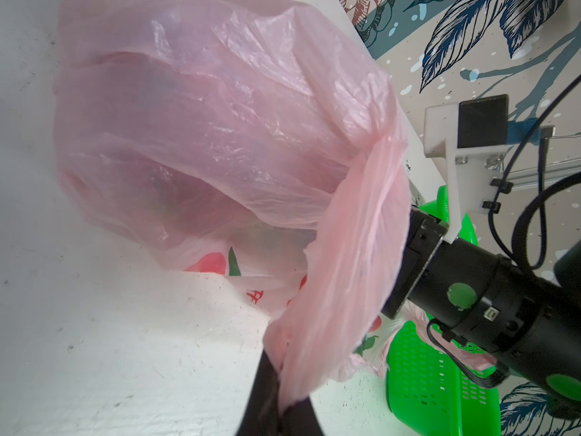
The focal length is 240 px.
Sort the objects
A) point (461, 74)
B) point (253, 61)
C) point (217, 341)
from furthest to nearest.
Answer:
point (461, 74)
point (217, 341)
point (253, 61)

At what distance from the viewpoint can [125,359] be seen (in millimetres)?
149

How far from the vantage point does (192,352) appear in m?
0.18

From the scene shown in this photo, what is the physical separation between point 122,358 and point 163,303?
36 millimetres

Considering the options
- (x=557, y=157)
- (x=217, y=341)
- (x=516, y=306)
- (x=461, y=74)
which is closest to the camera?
(x=516, y=306)

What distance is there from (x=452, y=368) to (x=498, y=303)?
0.709 feet

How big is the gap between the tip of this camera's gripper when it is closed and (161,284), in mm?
113

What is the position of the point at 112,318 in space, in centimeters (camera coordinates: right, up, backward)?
(-11.0, -5.8, -14.6)

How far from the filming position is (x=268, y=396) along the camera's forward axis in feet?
0.22

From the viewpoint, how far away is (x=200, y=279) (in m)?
0.19

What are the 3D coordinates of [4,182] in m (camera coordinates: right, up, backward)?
(-0.149, 0.017, -0.118)

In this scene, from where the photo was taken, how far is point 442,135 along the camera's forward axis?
177 millimetres

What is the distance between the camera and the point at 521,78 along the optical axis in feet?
1.82

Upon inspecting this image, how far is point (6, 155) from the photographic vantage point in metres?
0.12

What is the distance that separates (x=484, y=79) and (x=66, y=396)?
0.81 meters

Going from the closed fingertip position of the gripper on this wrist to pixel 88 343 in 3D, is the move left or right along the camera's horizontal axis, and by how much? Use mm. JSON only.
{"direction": "left", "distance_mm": 111}

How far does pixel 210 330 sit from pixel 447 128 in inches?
8.77

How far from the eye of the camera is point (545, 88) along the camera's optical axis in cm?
56.7

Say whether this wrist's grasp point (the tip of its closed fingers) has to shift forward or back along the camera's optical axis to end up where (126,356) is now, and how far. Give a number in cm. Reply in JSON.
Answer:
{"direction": "forward", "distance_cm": 5.5}

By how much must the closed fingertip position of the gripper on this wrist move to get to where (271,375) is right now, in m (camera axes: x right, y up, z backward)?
(0.001, 0.004, 0.020)

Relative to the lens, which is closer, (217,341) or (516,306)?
(516,306)

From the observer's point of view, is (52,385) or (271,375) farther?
(52,385)

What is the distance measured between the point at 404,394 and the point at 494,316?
26.6 centimetres

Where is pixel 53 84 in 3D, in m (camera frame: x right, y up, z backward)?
(-0.142, 0.074, -0.136)

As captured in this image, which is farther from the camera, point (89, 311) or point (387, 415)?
point (387, 415)

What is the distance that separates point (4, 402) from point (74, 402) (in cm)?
2.8

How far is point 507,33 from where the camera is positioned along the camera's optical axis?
48.9 centimetres
